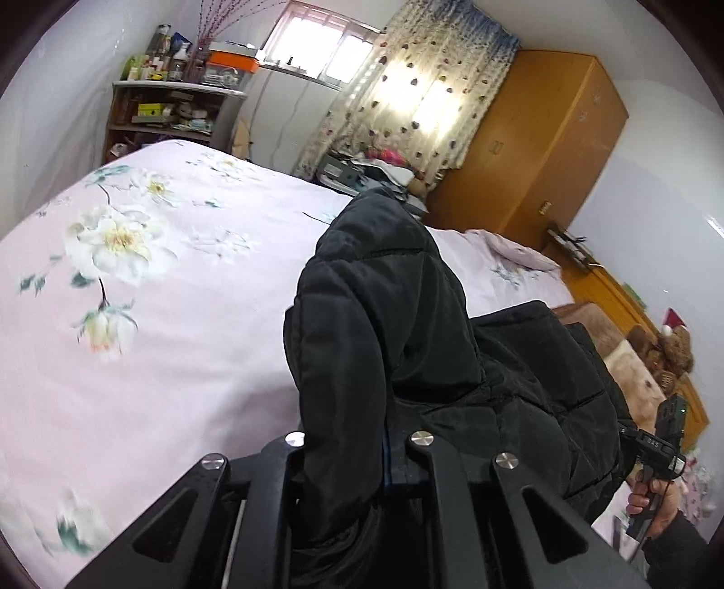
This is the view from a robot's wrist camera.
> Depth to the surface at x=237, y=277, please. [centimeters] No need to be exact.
38 cm
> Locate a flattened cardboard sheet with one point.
Not visible
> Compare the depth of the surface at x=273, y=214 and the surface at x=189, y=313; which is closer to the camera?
The surface at x=189, y=313
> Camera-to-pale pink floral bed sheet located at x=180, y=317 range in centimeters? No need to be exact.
28 cm
